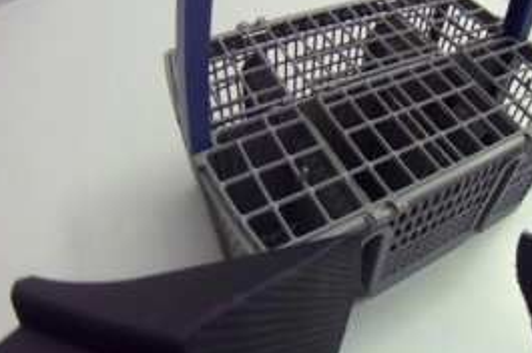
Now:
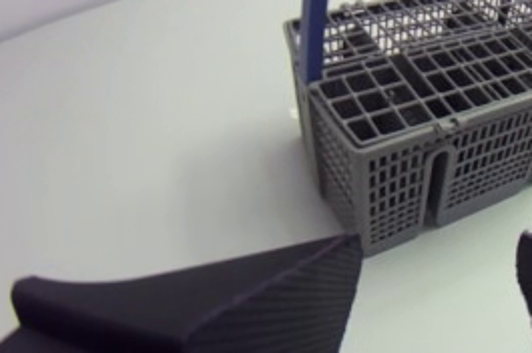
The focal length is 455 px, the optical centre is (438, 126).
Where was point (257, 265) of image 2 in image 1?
on the gripper
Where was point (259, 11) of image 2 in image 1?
[148, 14]
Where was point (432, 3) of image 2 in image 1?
[353, 17]
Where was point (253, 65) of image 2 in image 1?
[144, 86]
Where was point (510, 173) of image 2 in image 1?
[454, 230]
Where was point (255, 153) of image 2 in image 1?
[148, 207]
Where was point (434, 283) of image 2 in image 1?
out of view
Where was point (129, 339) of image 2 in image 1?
on the gripper
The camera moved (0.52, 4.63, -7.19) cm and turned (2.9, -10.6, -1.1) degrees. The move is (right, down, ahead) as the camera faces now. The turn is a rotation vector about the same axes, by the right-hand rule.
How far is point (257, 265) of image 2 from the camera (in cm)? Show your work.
Match in image 1: it moves with the camera, so can't triangulate
Depth by eye ≈ 6.8 cm
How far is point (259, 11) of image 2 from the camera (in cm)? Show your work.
Match in image 1: (148, 14)
Lens distortion: too large to triangulate
Depth by eye ≈ 55.5 cm
